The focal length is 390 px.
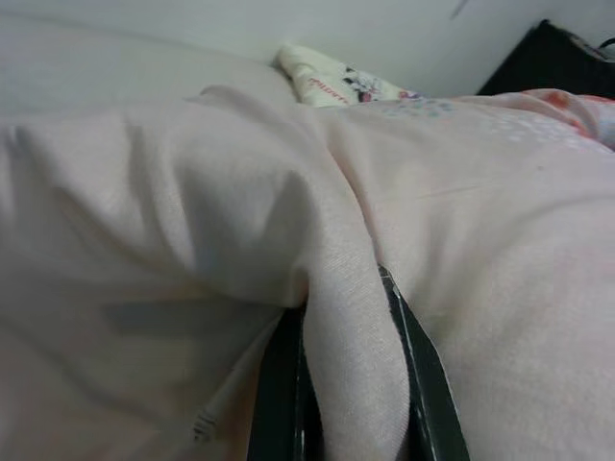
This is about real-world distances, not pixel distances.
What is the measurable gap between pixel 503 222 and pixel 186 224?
87 millimetres

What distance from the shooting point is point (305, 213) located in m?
0.076

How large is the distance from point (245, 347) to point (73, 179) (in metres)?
0.060

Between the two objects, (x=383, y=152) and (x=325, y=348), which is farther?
(x=383, y=152)

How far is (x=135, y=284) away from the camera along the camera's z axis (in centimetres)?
10.1

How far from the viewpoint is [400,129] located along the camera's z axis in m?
0.147

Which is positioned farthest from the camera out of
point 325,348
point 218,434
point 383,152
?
point 383,152

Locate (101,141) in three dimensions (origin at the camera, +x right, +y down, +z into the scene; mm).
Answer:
(-56, -24, 104)

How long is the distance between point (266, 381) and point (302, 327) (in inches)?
0.46

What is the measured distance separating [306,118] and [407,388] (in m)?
0.098

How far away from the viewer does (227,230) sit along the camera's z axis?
0.278 ft

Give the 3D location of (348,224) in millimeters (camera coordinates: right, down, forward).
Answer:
(8, -1, 78)

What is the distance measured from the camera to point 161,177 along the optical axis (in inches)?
3.69

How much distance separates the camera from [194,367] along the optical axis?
10.9 cm

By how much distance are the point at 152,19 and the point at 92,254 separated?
3.019 ft

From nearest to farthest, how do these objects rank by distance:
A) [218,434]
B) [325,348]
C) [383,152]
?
[325,348]
[218,434]
[383,152]

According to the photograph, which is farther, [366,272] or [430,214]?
[430,214]

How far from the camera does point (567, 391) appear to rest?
75 mm

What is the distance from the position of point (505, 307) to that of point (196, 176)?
0.254 ft

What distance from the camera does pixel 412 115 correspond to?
0.525 feet

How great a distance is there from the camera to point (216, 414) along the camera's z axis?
0.095m

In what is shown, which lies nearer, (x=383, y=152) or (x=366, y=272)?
(x=366, y=272)

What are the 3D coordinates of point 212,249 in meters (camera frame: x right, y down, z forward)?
(-0.022, 0.004, 0.088)
